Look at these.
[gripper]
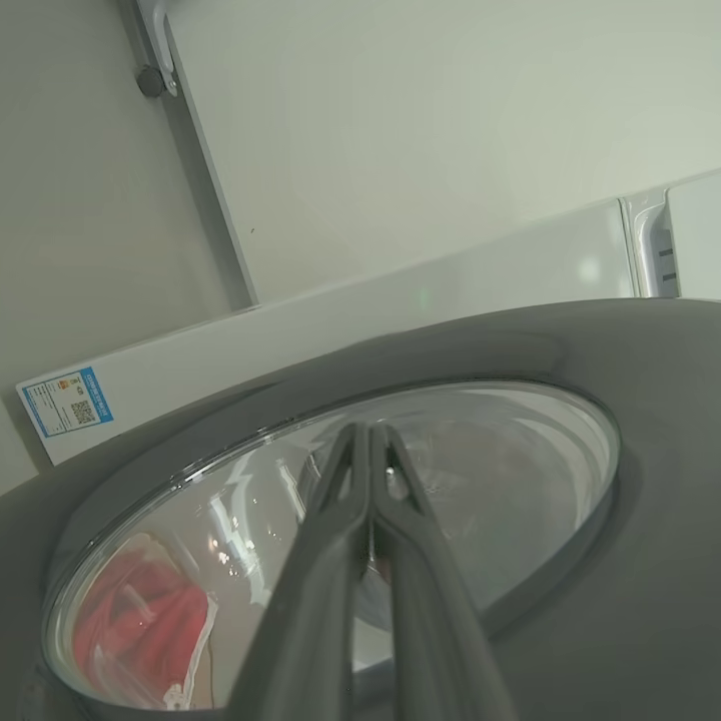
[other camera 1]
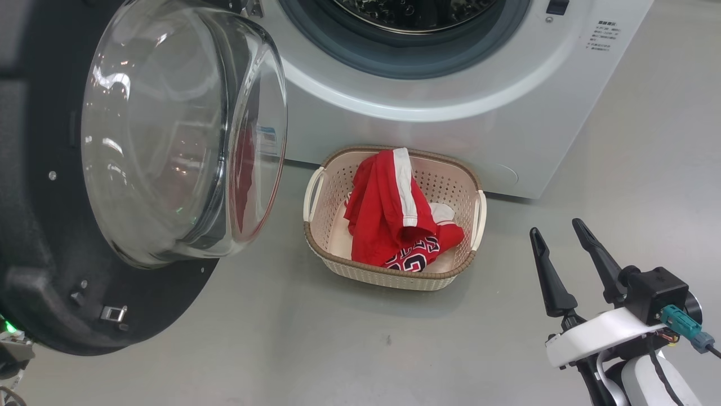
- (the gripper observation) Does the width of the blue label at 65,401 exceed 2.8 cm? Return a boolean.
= True
